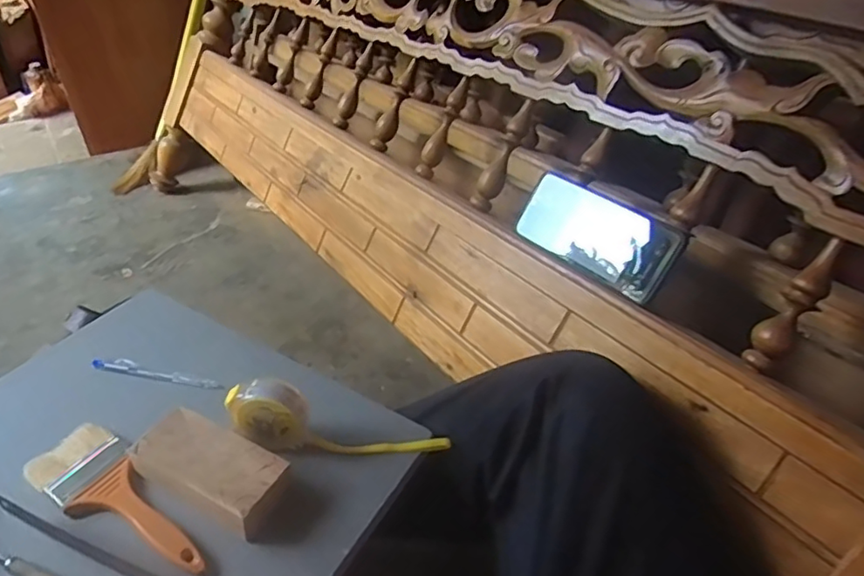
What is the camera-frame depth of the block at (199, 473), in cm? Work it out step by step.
Edges: (149, 429), (274, 506)
Physical span across the view ≈ 12.1 cm
Span in pixels = sqrt((274 - 149)^2 + (506 - 429)^2) = 147 px
Focal length ≈ 590 px
Depth = focal length * physical span / span in pixels = 590 * 12.1 / 147 = 48.6 cm
